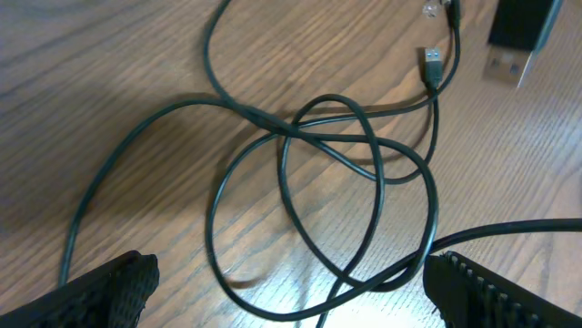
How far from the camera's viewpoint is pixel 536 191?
27.6cm

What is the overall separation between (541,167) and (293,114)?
251 millimetres

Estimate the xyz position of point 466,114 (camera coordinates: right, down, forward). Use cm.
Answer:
(16.1, -4.6, 27.1)

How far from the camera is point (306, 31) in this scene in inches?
9.61

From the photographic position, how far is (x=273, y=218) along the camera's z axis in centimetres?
21.1

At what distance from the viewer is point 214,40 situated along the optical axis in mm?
223

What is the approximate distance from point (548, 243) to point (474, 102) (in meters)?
0.147

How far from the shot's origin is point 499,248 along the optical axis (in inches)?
10.04

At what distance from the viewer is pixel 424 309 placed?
22.8cm

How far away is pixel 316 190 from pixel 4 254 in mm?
195

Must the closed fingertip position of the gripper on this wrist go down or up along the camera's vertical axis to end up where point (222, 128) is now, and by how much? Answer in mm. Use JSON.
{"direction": "up", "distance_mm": 60}

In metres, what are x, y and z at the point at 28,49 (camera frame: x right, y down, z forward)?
(-0.172, -0.074, 0.190)

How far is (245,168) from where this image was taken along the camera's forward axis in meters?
0.212

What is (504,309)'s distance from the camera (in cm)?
6.5

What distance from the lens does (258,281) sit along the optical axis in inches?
7.91

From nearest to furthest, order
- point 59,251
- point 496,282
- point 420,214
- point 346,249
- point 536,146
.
point 496,282, point 59,251, point 346,249, point 420,214, point 536,146

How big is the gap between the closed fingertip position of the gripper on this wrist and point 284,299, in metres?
0.123

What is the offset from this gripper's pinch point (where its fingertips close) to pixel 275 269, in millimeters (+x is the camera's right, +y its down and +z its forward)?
(-12, 39, 110)

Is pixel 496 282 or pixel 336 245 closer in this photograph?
pixel 496 282

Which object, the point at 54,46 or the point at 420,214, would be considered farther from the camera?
the point at 420,214

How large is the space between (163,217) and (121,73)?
10.3cm

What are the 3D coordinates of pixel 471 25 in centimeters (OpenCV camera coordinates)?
(17.8, -13.8, 29.2)

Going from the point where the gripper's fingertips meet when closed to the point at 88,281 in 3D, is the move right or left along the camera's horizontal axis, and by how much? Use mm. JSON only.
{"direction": "left", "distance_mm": 46}

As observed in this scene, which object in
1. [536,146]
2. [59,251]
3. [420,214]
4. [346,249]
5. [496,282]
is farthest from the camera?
[536,146]

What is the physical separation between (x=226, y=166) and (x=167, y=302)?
94 millimetres

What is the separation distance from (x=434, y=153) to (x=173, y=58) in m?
0.223

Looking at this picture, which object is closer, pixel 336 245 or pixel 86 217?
pixel 86 217
